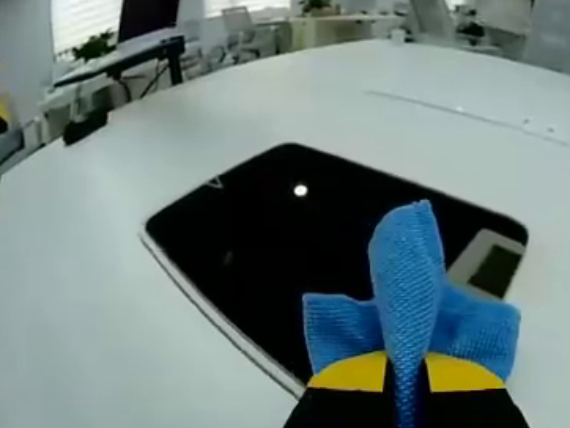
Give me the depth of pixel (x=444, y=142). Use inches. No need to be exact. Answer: 11 in.
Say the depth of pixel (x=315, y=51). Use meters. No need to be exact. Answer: 0.86 m.
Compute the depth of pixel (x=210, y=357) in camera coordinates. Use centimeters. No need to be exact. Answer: 15 cm.
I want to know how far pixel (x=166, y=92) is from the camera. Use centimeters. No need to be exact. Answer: 66 cm.
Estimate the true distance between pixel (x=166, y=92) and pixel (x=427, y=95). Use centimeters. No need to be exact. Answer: 53 cm.
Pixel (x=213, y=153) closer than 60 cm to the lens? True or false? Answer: True.
